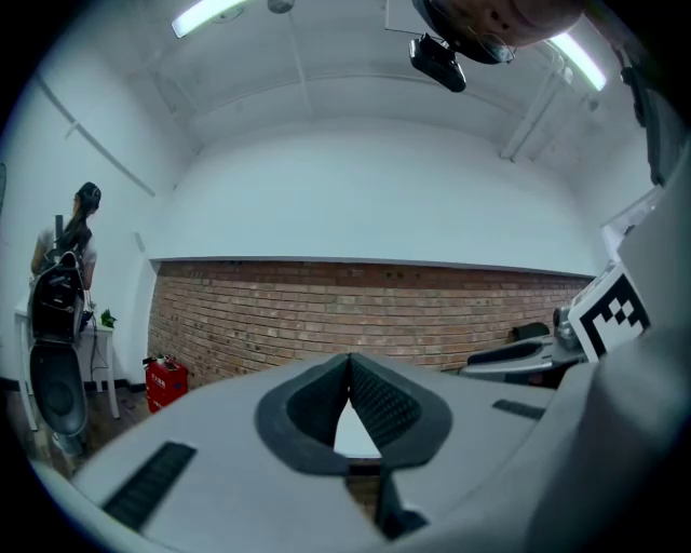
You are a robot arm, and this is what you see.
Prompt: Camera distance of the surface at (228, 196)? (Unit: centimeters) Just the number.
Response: 110.6

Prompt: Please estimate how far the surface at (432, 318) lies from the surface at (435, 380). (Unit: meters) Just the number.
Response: 0.998

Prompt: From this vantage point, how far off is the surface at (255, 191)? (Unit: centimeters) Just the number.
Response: 108.8

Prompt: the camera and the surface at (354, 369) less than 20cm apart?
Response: yes

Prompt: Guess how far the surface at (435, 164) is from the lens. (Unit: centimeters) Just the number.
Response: 109.9

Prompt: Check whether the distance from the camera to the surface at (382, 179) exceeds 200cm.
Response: no

